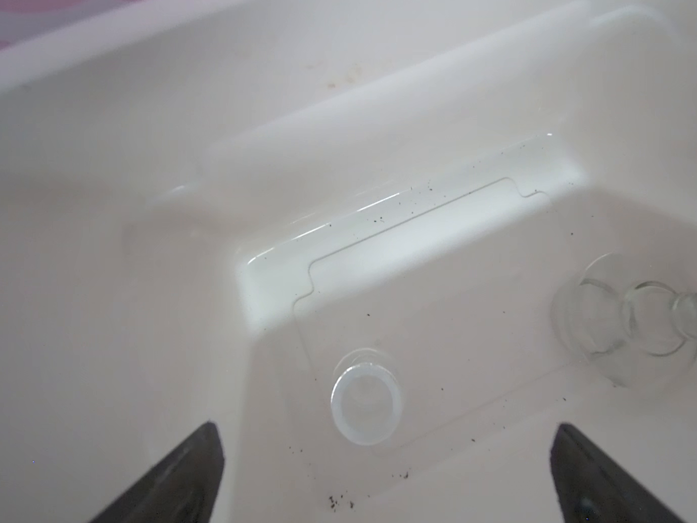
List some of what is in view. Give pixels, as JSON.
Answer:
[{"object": "small beaker", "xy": [365, 400]}]

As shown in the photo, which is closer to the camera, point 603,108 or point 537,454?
point 603,108

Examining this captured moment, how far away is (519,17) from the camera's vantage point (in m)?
0.14

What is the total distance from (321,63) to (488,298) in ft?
0.62

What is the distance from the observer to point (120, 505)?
74mm

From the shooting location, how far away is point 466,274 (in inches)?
9.69

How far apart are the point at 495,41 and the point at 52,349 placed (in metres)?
0.20

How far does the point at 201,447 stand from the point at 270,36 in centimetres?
10.9

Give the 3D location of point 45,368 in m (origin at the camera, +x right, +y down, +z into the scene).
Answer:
(-0.096, 0.032, 0.122)

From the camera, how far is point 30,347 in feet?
0.39

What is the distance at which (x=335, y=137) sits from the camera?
0.529 ft

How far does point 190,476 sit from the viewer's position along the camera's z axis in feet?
0.28

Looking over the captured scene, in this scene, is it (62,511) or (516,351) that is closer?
(62,511)

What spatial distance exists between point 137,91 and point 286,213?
0.12 metres

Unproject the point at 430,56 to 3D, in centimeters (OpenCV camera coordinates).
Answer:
(3.5, -8.0, 13.6)

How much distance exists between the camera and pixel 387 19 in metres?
0.11

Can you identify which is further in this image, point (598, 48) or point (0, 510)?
point (598, 48)

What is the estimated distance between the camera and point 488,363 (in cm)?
23.7
